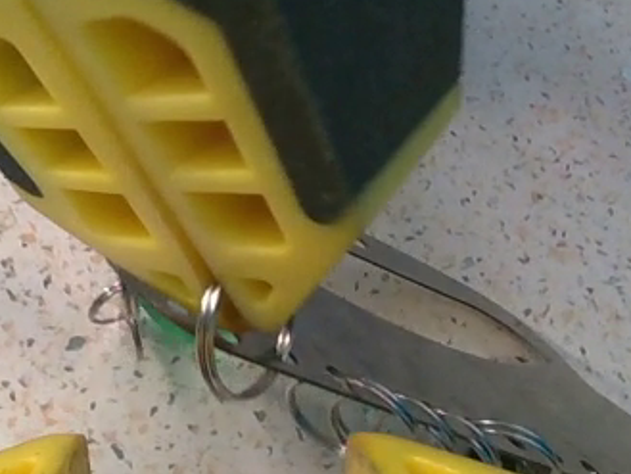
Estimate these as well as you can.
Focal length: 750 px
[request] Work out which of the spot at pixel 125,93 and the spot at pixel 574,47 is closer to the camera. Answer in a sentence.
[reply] The nearer to the camera, of the spot at pixel 125,93 and the spot at pixel 574,47, is the spot at pixel 125,93.
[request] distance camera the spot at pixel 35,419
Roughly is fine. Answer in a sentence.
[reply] From where the picture was taken, the spot at pixel 35,419 is about 7 inches away.
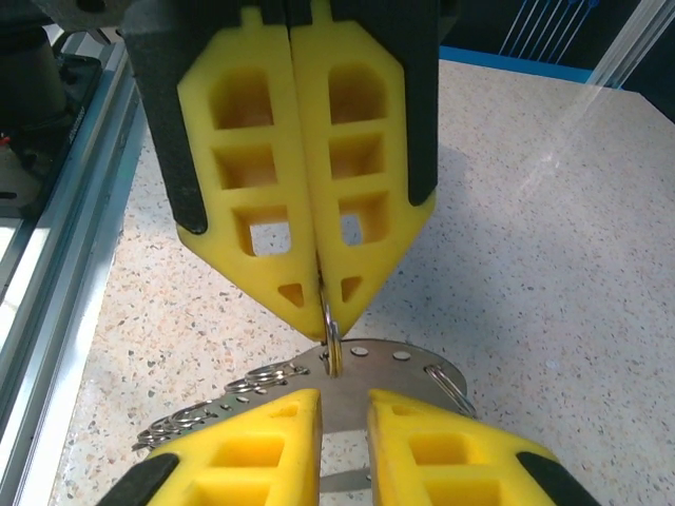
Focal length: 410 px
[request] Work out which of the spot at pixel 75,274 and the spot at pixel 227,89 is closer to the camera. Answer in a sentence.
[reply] The nearer to the camera, of the spot at pixel 75,274 and the spot at pixel 227,89, is the spot at pixel 227,89.
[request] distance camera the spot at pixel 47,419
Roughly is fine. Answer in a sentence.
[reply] From where the picture was taken, the spot at pixel 47,419 is about 8 inches away.
